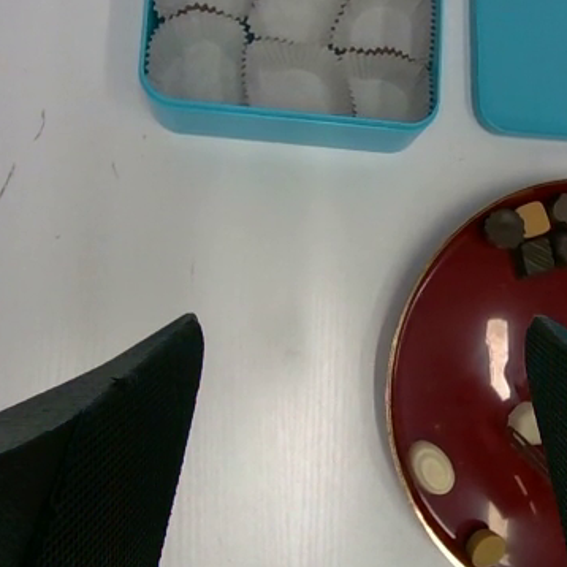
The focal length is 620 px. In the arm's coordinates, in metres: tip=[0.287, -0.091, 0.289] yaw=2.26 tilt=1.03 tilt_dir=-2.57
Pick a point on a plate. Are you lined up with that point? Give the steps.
Plate: pixel (458, 376)
Going straight down, the gripper lands at: (281, 341)
Offset right in the image ≈ 0.122 m
Offset up in the image ≈ -0.023 m
Image right, in the arm's axes = (cos(yaw), sin(yaw)) = (cos(2.26), sin(2.26)) = (-0.636, 0.772)
Image up, in the arm's axes = (-sin(yaw), cos(yaw)) = (-0.772, -0.636)
Move = offset right · image right + offset up · image up = 0.122 · (-0.636, 0.772) + (-0.023) · (-0.772, -0.636) = (-0.060, 0.109) m
New position = tip + move = (0.287, -0.091) + (-0.060, 0.109) = (0.227, 0.018) m
Distance to move = √((-0.060)² + 0.109²) = 0.124 m
Lined up (within 0.02 m)? 0.124 ≥ 0.02, so no
